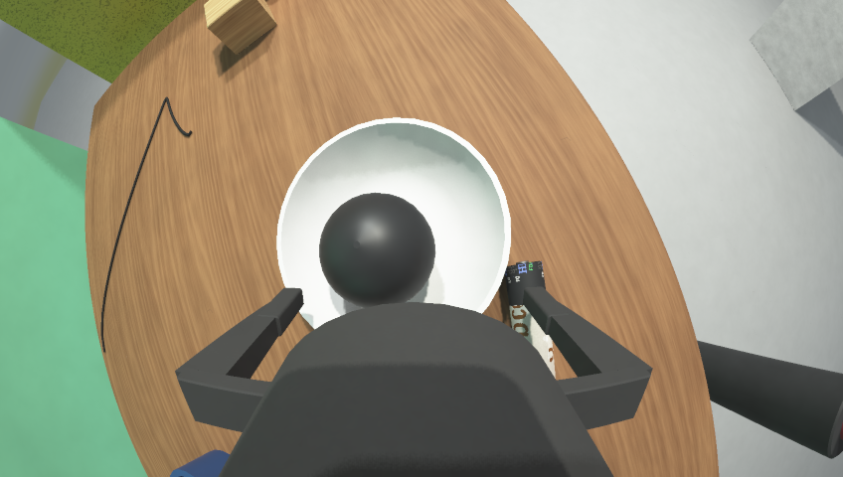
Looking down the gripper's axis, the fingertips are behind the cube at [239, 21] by 12.0 cm.
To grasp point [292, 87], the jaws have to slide left.
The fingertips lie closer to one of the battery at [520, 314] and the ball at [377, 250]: the ball.
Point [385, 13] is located 22.4 cm from the end effector's fingertips.
